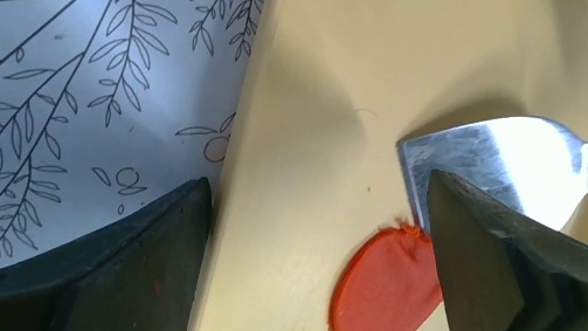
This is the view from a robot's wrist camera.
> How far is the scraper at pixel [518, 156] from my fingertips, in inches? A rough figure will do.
4
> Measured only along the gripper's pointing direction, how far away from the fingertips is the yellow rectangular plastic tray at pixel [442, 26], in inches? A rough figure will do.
2
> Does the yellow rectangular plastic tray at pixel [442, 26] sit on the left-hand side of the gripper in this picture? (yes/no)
no
